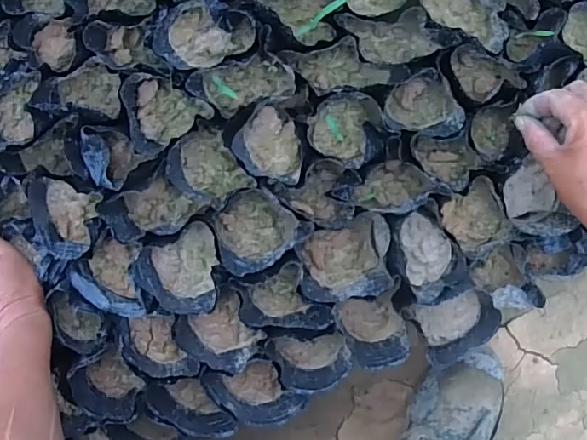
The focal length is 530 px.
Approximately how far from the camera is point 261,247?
44.5 centimetres

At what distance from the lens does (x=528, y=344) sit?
51.8cm

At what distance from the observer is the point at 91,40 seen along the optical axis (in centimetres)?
40.0

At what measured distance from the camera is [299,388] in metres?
0.45

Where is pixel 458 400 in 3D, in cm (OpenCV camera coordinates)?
(16.3, 17.8, 48.1)

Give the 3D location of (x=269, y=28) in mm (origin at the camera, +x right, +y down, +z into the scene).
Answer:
(-25, -153, 398)

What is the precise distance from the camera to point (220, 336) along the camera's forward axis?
0.46 meters

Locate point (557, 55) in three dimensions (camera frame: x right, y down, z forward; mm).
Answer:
(218, -156, 403)

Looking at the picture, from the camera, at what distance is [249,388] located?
1.536ft

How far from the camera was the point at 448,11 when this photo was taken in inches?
16.31

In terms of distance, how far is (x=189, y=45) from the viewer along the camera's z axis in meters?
0.42

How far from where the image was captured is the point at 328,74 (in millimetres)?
428
